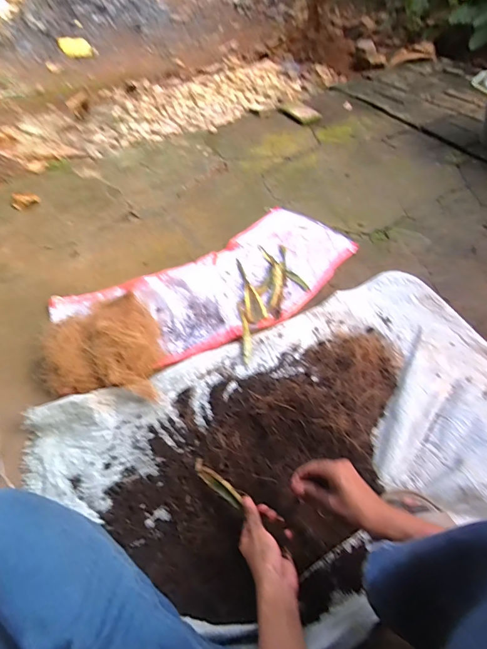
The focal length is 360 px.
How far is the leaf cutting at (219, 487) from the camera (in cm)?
58.4
